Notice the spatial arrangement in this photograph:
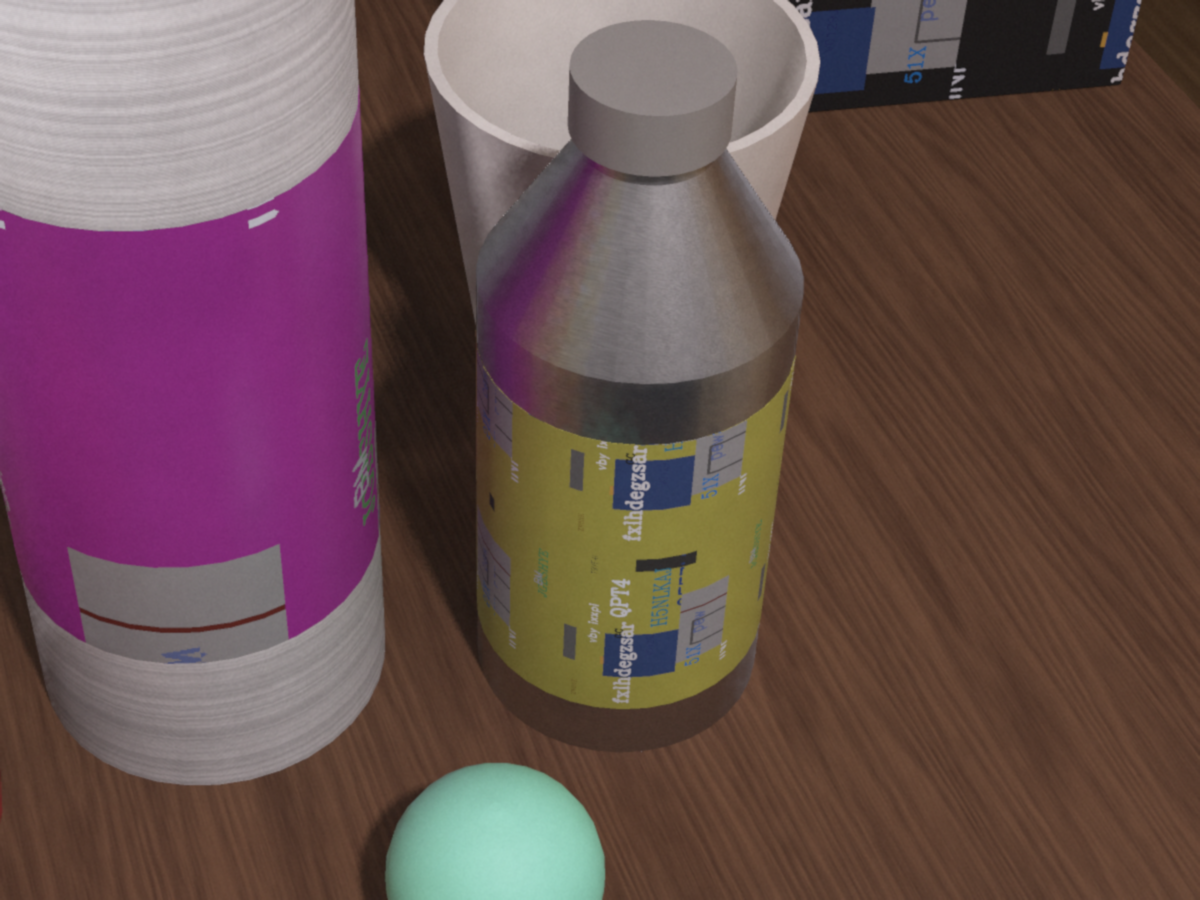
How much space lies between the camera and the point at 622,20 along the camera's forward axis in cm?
53.7

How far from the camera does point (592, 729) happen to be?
0.467 m

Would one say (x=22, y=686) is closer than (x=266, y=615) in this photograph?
No

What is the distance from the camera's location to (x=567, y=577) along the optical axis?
17.18 inches

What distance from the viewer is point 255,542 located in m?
0.415

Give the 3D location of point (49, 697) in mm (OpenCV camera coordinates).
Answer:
(-121, 54, 476)

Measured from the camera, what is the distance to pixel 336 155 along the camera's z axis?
0.376 meters

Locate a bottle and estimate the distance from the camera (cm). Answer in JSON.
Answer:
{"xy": [631, 405], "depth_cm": 40.0}

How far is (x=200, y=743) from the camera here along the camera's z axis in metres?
0.452

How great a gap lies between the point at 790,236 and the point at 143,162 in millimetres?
286

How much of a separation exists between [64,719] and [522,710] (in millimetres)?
99

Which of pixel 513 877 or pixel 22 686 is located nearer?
pixel 513 877

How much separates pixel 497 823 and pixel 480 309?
0.319ft

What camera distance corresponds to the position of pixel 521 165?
0.471m

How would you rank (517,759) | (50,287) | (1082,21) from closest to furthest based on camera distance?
(50,287) → (517,759) → (1082,21)

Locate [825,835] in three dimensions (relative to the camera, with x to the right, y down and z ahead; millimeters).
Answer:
(48, 82, 458)

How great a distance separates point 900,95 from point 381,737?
0.280 meters

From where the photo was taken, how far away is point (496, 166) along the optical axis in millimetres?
477
